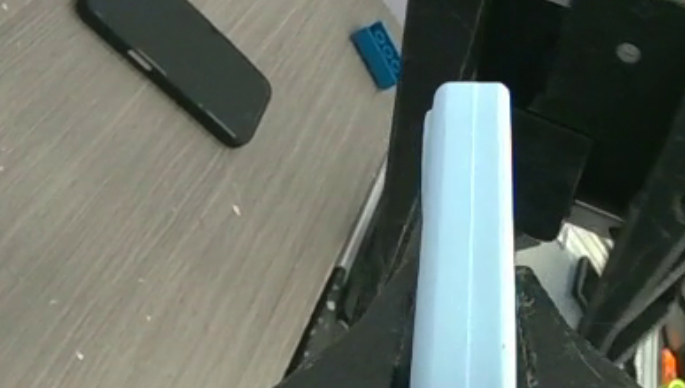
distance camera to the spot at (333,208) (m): 0.66
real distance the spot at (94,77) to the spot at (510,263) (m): 0.47
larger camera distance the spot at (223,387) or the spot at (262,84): spot at (262,84)
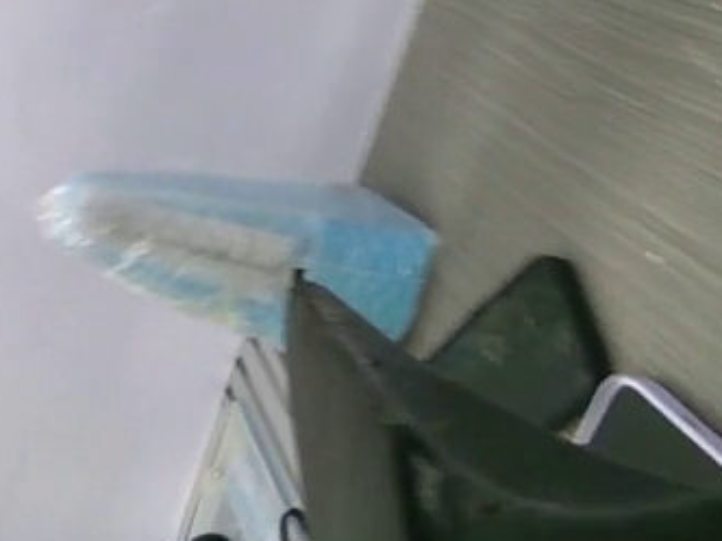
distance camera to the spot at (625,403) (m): 0.41
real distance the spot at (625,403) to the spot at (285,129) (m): 0.39
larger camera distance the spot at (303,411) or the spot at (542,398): spot at (542,398)
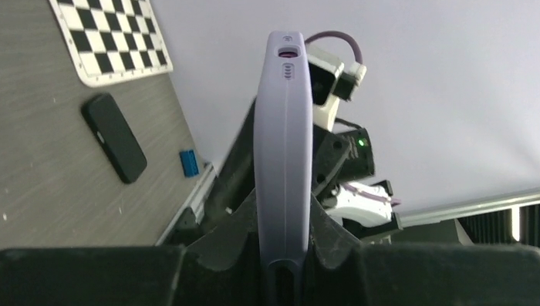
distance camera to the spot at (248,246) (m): 0.08
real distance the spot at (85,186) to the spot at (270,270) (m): 0.50
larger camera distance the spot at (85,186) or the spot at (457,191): spot at (457,191)
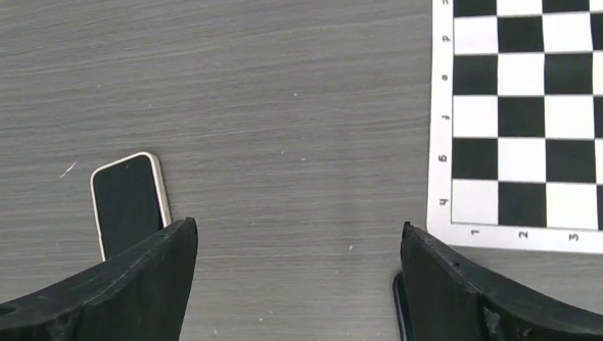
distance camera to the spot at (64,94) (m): 0.49
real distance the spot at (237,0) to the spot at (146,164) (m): 0.19
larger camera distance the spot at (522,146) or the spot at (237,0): spot at (237,0)
